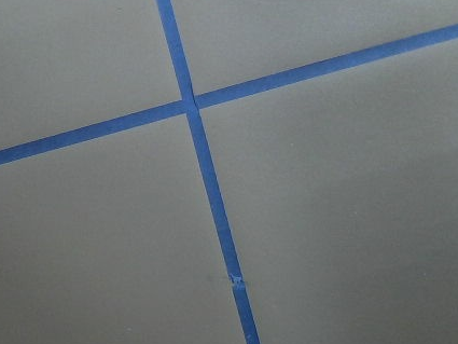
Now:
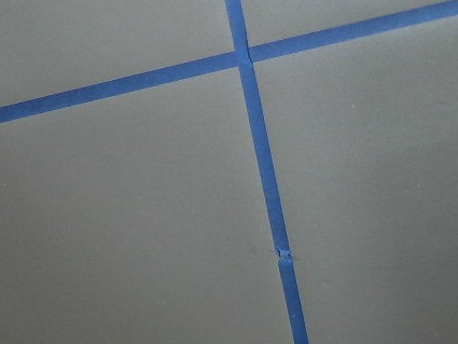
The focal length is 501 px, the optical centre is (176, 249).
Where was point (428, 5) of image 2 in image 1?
[353, 52]
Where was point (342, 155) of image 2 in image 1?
[284, 188]
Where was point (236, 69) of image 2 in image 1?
[184, 116]
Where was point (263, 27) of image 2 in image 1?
[206, 78]
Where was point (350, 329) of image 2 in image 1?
out of view
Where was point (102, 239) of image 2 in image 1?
[70, 274]
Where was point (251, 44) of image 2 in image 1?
[196, 93]
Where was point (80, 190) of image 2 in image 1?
[48, 230]
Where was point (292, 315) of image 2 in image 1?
[248, 336]
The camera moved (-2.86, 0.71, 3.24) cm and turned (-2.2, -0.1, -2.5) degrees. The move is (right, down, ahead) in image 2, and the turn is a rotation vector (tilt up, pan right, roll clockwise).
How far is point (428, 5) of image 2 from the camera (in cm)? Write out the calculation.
In image 1: (353, 52)
Lens distortion: small
Corrected for the turn = (353, 52) rotated by (2.2, 0.1, 2.5) degrees = (366, 37)
Shift in x = 366 - 428 = -62 px
Pixels from centre = 366 - 176 = 190 px
Depth = (focal length * move right - pixels from centre * move ahead) / shift = (501 * (-2.86) - 190 * 3.24) / (-62) = (-1432.86 - 615.6) / (-62) = -2048.46 / (-62) = 33.0 cm
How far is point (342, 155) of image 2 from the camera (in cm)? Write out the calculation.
In image 1: (284, 188)
Lens distortion: small
Corrected for the turn = (284, 188) rotated by (2.2, 0.1, 2.5) degrees = (288, 173)
Shift in x = 288 - 342 = -54 px
Pixels from centre = 288 - 176 = 112 px
Depth = (focal length * move right - pixels from centre * move ahead) / shift = (501 * (-2.86) - 112 * 3.24) / (-54) = (-1432.86 - 362.88) / (-54) = -1795.74 / (-54) = 33.3 cm
